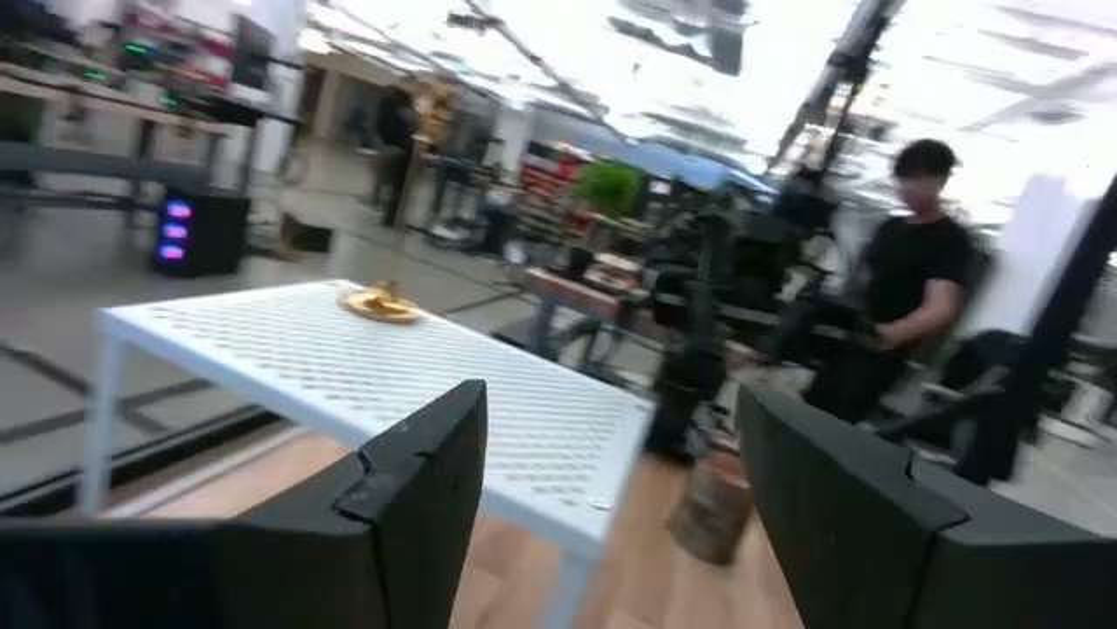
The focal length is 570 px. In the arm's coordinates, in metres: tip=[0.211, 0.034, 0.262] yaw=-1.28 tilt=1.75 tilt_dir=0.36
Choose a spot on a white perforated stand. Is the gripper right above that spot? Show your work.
White perforated stand: pixel (342, 373)
Going straight down, the gripper lands: below the picture
Gap right in the picture ≈ -0.121 m
Gap up in the picture ≈ 0.238 m
Picture right, in the arm's axes = (cos(yaw), sin(yaw)) = (cos(-1.28), sin(-1.28)) = (0.287, -0.958)
Picture up, in the arm's axes = (-sin(yaw), cos(yaw)) = (0.958, 0.287)
Move = gap right * picture right + gap up * picture up = -0.121 * (0.287, -0.958) + 0.238 * (0.958, 0.287) = (0.193, 0.184) m
Target = tip + move = (0.211, 0.034) + (0.193, 0.184) = (0.404, 0.218) m
Length of the move = sqrt(0.193^2 + 0.184^2) = 0.267 m
Lined up (within 0.02 m)? 0.267 >= 0.02, so no
